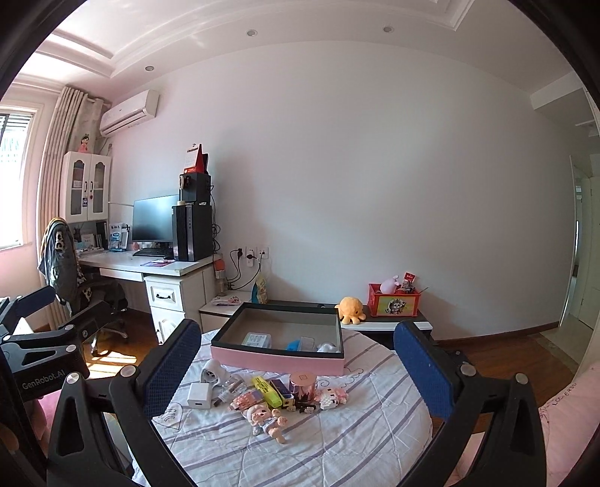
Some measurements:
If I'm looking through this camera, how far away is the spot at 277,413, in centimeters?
Looks like 28.5 cm.
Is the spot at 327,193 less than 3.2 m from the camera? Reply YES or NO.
YES.
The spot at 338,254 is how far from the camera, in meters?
About 1.558 m from the camera.
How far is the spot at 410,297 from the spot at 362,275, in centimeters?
It comes to 37.5 cm.
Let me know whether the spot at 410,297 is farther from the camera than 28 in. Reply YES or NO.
YES.
